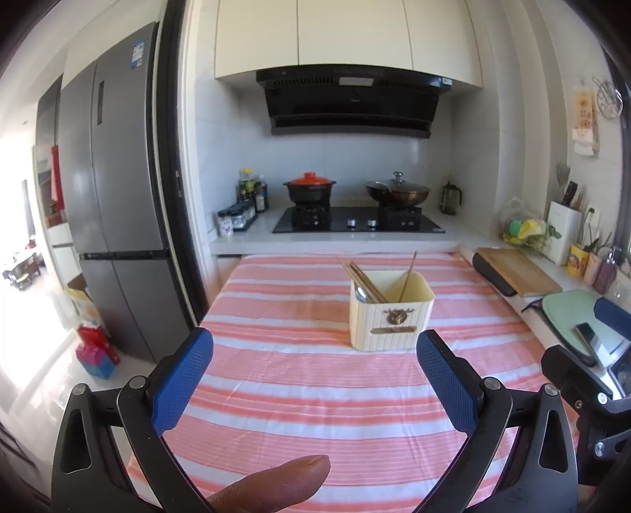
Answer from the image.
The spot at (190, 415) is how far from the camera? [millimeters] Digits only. 326
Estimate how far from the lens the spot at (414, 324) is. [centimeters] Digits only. 44.1
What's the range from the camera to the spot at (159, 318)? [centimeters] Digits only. 104.7
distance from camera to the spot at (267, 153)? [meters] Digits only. 1.298
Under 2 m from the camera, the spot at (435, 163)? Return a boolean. true
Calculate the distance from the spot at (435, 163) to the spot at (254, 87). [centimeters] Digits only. 113.7
